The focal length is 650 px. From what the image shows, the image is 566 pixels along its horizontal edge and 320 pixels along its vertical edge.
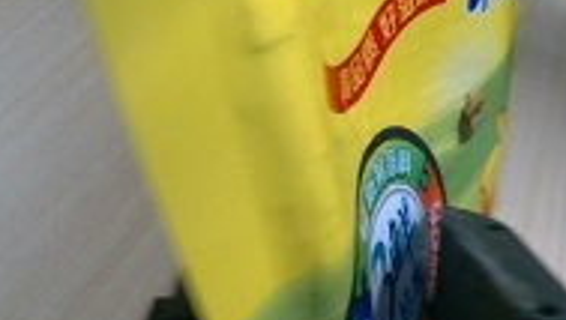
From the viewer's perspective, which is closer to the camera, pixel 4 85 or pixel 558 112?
pixel 4 85

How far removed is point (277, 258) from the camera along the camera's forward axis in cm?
7.3

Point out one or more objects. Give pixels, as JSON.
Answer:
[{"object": "pouch", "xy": [315, 88]}]

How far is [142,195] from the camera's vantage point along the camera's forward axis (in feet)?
0.561

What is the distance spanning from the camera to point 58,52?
18.7cm

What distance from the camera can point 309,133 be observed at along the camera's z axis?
70 millimetres

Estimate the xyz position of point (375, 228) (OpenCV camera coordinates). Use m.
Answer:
(0.013, 0.009, 0.088)

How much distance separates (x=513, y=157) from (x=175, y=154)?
0.748 feet

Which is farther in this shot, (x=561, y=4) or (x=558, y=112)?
(x=561, y=4)

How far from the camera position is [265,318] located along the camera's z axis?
74 mm

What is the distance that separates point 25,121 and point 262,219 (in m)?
0.118

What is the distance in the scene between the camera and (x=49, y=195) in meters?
0.158

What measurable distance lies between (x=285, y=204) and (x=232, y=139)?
0.034 feet

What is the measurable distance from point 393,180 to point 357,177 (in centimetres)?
1.0

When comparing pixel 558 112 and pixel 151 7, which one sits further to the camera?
pixel 558 112

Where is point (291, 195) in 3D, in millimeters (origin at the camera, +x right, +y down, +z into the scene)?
(1, 4, 71)

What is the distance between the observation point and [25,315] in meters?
0.138

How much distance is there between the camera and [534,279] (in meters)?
0.082
